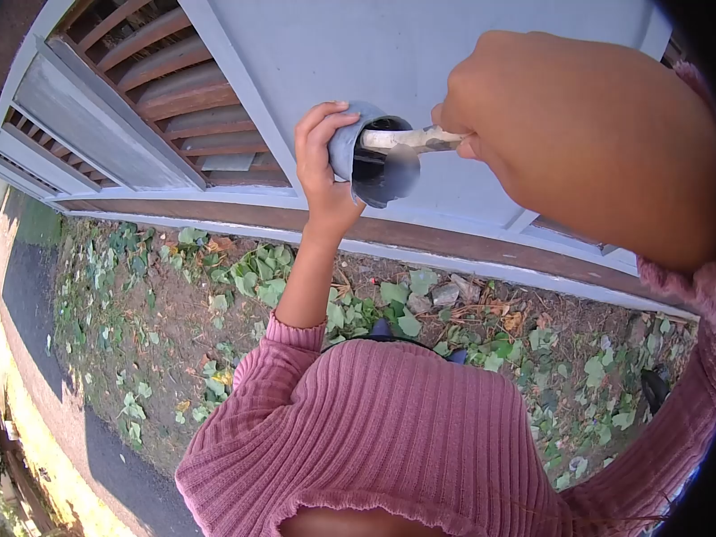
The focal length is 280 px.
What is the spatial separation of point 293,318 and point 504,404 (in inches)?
9.93

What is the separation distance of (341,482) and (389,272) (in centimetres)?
116.8

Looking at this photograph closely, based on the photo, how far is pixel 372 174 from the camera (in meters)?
0.230

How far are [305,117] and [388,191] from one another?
0.295 feet

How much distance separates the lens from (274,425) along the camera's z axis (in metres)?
0.179

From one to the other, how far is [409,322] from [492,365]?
1.652 feet

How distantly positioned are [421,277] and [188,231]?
1.281 meters

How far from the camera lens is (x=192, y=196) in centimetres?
90.1

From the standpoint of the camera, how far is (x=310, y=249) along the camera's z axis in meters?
0.286

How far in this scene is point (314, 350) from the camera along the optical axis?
349 millimetres

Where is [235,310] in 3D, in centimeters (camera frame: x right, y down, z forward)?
(-64.9, 22.3, 135.5)

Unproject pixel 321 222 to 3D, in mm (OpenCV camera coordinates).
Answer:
(-35, -45, 263)

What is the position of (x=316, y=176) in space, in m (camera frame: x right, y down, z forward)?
(-0.032, -0.074, 0.212)

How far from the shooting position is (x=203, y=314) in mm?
1343

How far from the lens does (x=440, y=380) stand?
23.4 centimetres

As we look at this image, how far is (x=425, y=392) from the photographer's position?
217 mm

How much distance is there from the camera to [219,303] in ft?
4.457

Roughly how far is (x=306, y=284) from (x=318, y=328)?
0.070 m
